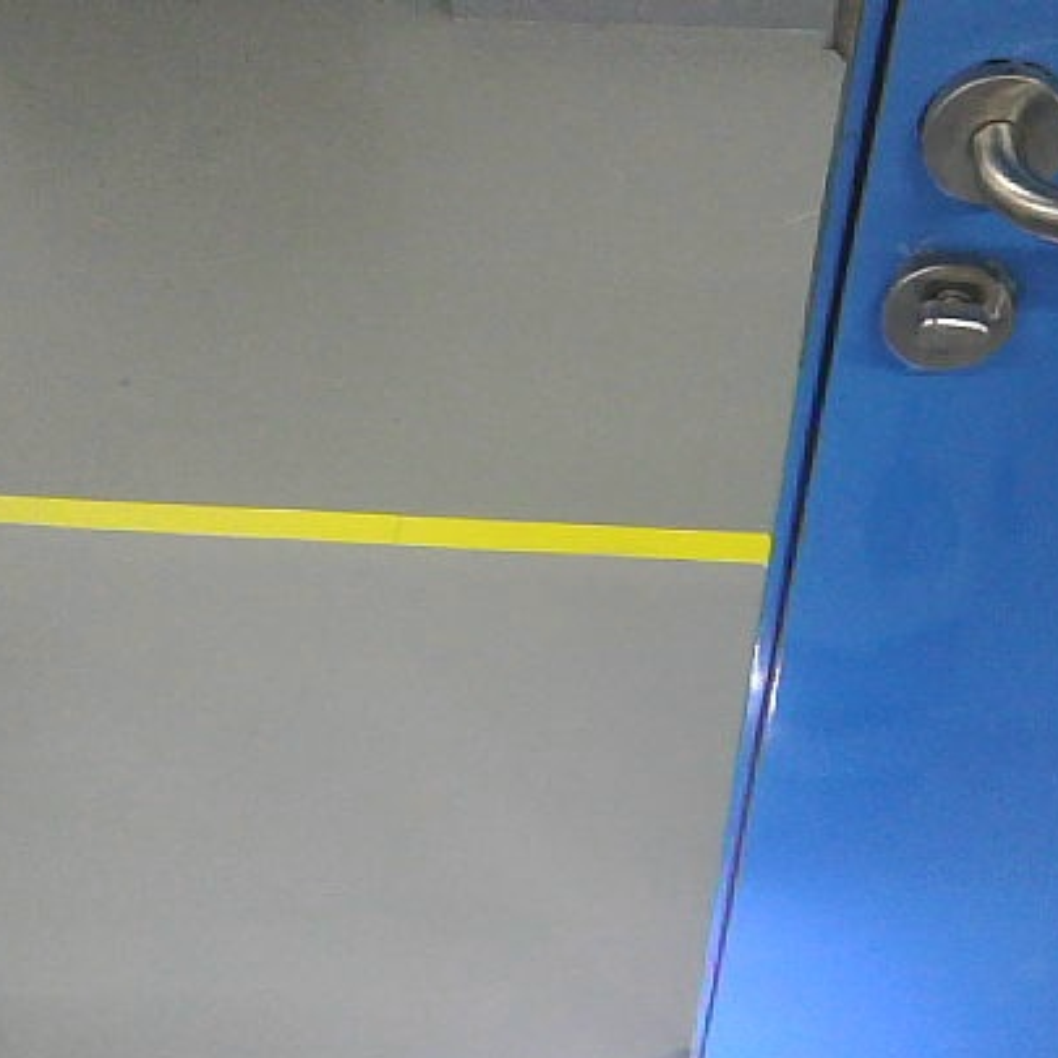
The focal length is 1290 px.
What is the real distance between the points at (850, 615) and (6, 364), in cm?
172.8
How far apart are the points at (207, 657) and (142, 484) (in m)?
0.343
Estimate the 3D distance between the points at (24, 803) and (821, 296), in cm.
127.4
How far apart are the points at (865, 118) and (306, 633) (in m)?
1.265
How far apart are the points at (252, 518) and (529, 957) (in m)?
0.761
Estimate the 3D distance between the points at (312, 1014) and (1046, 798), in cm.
84.1
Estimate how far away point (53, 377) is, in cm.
197.0
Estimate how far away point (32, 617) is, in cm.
169.7
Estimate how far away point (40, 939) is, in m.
1.392
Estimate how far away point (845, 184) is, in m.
0.522
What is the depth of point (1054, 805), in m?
0.808
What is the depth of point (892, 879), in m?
0.900
